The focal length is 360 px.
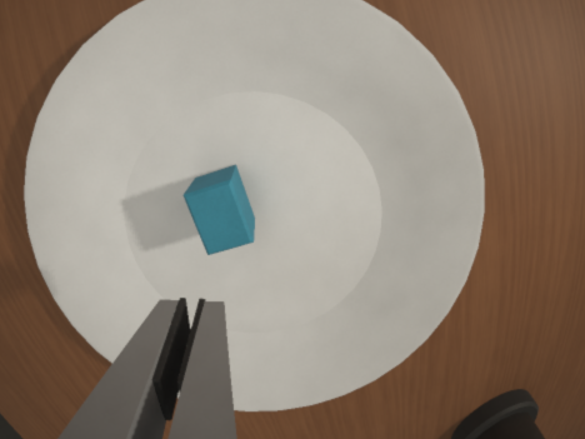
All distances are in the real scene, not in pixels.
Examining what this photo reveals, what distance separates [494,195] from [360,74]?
109mm

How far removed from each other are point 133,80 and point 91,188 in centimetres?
5.8

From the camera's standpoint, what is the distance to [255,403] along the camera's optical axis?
0.200 m

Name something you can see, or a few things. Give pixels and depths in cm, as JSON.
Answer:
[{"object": "plate", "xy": [308, 159], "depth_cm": 16.7}, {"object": "block", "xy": [220, 210], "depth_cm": 14.1}]

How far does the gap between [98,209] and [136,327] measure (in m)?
0.072

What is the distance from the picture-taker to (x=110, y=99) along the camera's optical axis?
5.47 inches

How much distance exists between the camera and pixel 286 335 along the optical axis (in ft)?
0.663

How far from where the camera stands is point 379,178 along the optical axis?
6.78 inches

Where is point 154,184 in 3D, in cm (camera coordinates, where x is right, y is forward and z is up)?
(-6.7, 16.5, 1.7)

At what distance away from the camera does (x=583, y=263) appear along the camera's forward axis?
0.215m

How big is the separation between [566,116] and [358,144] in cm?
14.5

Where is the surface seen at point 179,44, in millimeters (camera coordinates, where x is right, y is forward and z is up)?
(-47, 133, 74)

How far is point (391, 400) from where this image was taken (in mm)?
242

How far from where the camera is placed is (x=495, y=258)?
20.2 centimetres

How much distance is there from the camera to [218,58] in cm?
14.1
